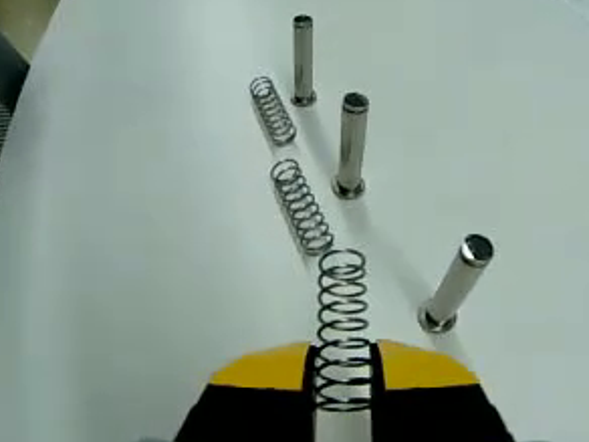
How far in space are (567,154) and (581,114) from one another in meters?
0.055

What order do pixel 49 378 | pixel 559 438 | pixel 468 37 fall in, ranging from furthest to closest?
pixel 468 37
pixel 49 378
pixel 559 438

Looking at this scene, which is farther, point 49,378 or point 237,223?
point 237,223

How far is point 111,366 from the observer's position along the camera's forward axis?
6.58 inches

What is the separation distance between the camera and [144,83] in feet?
0.932

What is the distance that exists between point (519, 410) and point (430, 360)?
0.093 m

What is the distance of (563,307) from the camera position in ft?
0.566

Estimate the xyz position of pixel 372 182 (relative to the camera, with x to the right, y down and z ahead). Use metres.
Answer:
(0.041, -0.020, 0.224)

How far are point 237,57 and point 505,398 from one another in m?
0.279

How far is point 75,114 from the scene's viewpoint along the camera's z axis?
267 mm

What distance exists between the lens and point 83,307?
7.20 inches

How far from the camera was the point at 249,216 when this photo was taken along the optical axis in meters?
0.213

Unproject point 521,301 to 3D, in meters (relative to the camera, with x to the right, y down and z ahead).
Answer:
(0.104, 0.042, 0.177)

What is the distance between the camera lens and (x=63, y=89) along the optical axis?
0.285 m

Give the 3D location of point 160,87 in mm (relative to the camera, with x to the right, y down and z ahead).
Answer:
(-97, -90, 280)

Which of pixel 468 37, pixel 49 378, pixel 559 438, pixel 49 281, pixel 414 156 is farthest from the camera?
pixel 468 37

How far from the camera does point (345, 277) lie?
19.0cm

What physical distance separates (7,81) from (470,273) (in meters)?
0.379

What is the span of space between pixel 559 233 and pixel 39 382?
267 millimetres

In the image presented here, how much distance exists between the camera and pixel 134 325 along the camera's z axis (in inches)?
7.03

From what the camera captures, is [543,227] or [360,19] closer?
[543,227]

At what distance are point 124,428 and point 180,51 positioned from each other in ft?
0.879

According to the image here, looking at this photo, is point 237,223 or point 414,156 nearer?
point 237,223
